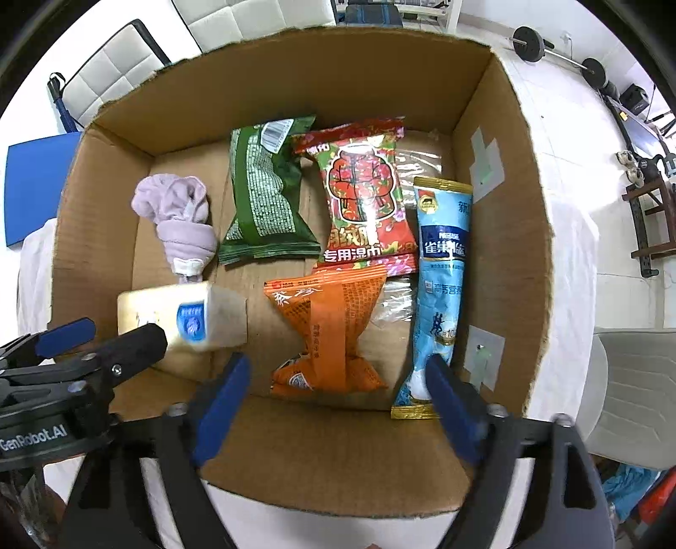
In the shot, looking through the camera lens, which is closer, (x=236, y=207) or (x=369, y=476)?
(x=369, y=476)

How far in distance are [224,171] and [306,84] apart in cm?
11.1

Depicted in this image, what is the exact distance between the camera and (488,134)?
4.61 inches

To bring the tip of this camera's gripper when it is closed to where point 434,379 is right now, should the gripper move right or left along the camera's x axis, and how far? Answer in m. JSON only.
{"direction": "right", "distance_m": 0.040}

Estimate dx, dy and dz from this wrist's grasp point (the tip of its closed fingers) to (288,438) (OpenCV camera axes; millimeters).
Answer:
(-32, 60, 12)

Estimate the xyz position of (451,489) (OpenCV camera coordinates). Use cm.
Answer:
(5.7, 10.1, 9.0)

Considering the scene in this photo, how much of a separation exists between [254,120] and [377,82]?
106mm

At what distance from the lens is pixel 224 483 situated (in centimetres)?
9.1

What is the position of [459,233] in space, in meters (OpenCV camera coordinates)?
(0.074, -0.032, 0.144)

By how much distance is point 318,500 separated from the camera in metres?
0.09

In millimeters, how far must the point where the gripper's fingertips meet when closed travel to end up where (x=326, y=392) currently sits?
75

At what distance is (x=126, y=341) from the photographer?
80mm

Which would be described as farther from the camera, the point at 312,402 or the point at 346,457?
the point at 312,402

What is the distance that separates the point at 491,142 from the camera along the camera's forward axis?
11.6cm

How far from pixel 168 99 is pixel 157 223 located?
0.344 feet

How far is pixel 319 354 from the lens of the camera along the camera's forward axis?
0.518ft

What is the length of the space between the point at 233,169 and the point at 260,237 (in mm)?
54

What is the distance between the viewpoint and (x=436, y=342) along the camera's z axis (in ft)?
0.49

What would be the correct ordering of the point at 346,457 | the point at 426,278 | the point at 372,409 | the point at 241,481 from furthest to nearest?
the point at 372,409, the point at 426,278, the point at 346,457, the point at 241,481

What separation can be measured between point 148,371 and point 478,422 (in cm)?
26.8

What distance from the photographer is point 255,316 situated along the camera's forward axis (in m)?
0.20

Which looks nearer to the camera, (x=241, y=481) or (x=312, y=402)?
(x=241, y=481)

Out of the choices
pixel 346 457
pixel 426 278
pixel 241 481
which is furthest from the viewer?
pixel 426 278

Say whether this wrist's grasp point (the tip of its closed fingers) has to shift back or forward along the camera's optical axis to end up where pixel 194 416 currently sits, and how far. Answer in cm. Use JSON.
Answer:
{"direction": "back", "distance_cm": 6.4}

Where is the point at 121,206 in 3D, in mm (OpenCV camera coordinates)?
(-226, -83, 193)

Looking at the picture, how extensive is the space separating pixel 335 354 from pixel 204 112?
0.708ft

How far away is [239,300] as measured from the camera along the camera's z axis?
0.19 m
